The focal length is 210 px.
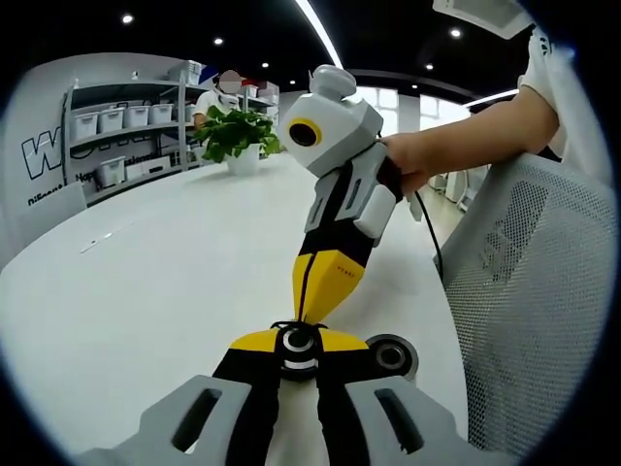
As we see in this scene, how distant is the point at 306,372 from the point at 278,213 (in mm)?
305

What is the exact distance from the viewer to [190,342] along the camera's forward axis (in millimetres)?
128

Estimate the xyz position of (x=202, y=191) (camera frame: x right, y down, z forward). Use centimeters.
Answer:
(-31.8, -13.6, 56.1)

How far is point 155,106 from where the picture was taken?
1401mm

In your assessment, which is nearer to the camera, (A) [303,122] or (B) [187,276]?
(A) [303,122]

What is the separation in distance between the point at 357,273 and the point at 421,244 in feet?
0.70

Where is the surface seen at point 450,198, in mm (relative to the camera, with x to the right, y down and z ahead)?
(2882, -757, 3334)

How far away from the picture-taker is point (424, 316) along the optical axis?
0.15 meters

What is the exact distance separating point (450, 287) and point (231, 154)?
2.626 ft

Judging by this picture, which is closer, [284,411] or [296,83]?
[284,411]

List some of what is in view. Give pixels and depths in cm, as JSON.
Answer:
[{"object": "wheel", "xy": [299, 348], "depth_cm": 11.4}]

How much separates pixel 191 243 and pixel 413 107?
5.95 m

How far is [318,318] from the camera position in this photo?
121 mm

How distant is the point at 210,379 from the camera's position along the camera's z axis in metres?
0.05

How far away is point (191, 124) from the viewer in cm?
198.9

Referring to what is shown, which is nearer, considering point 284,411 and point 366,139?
point 284,411

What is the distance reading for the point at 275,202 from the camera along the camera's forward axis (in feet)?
1.44

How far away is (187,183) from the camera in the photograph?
27.27 inches
